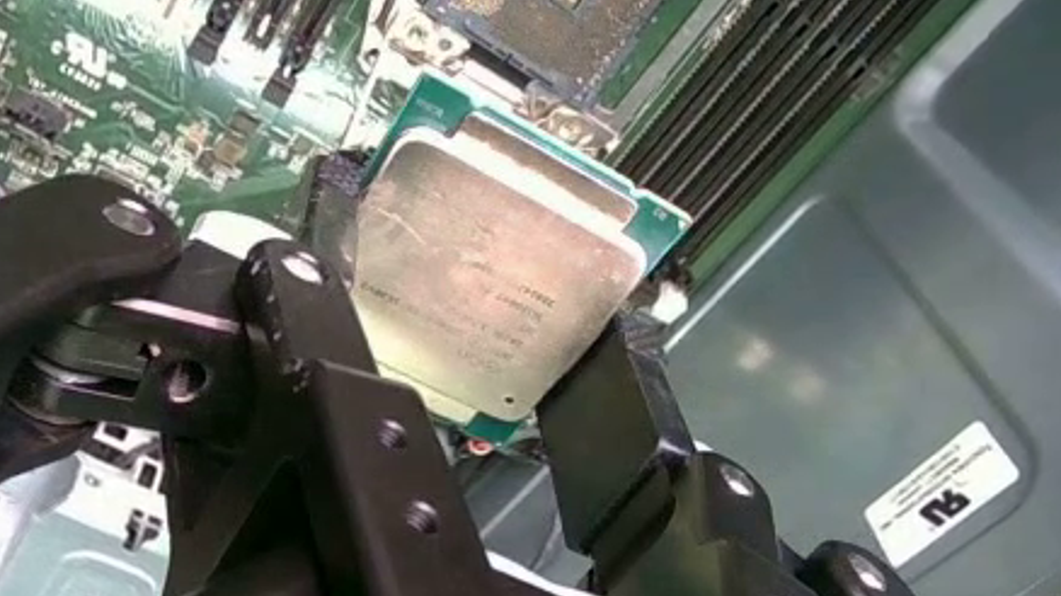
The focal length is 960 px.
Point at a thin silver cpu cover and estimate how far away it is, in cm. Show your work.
Pixel: (490, 272)
Opposite edges: (370, 186), (583, 350)
Size in pixels = √((583 − 370)² + (350 − 186)²) = 269 px
True size ≈ 4.3 cm
Distance from the camera = focal length × true size ÷ size in pixels = 960 × 4.3 ÷ 269 = 15.3 cm
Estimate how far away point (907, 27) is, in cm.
24.0
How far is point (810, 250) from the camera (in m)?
0.254
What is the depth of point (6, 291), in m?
0.089
